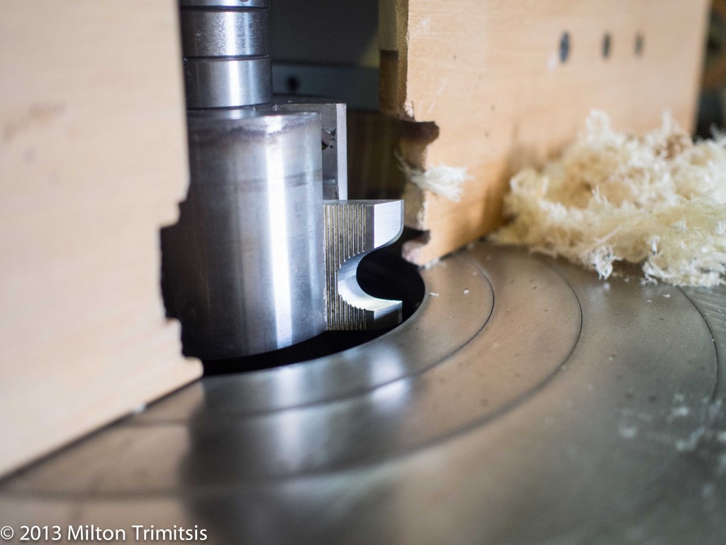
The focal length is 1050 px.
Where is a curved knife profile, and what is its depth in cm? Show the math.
Location: (349, 252)
Edges: (354, 328), (361, 201)
Apparent size = √((361 - 354)² + (328 - 201)²) = 127 px
True size ≈ 5.2 cm
Depth = focal length · true size / apparent size = 1050 · 5.2 / 127 = 43.0 cm
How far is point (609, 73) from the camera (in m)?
0.640
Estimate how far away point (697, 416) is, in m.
0.362
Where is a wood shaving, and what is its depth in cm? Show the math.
Location: (437, 179)
Edges: (400, 169), (462, 184)
Apparent size = √((462 - 400)² + (184 - 169)²) = 64 px
True size ≈ 2.9 cm
Depth = focal length · true size / apparent size = 1050 · 2.9 / 64 = 47.6 cm
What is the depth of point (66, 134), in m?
0.330
